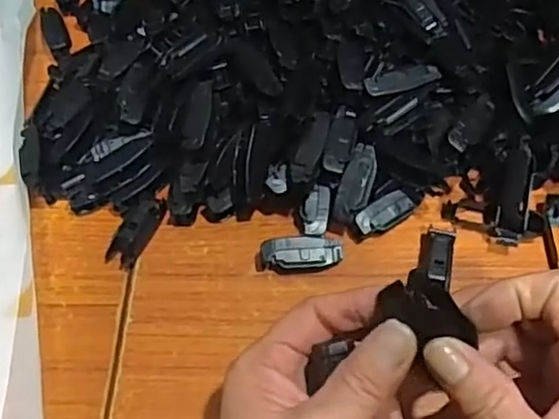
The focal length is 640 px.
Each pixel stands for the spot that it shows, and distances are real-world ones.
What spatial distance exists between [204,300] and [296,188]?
8.6 centimetres

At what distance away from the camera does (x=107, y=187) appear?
39.1cm

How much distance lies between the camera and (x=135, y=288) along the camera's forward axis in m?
0.381

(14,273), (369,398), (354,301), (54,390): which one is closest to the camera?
(369,398)

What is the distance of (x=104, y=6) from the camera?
0.471 metres

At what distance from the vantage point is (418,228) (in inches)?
15.68

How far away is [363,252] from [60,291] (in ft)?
0.606

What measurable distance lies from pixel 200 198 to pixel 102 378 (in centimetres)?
11.9

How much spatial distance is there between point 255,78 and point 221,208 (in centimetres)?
8.6

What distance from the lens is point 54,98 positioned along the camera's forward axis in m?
0.425

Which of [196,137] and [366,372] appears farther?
[196,137]

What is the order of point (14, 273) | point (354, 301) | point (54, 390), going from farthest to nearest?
point (14, 273)
point (54, 390)
point (354, 301)

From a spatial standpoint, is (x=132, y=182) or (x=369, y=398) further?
(x=132, y=182)

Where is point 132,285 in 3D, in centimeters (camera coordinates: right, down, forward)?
(-8.9, 4.6, 38.3)

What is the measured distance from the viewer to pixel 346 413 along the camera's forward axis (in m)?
0.256

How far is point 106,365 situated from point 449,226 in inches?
8.68

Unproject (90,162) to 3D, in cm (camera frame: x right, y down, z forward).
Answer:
(-12.2, -3.0, 40.6)

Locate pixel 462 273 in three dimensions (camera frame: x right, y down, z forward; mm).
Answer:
(108, 38, 380)

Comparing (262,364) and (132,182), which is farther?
(132,182)

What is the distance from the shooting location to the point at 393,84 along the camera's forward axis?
389mm

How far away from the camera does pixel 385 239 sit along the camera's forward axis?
1.294 feet

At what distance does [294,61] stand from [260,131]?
51 mm

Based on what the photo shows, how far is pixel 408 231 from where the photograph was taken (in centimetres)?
39.7
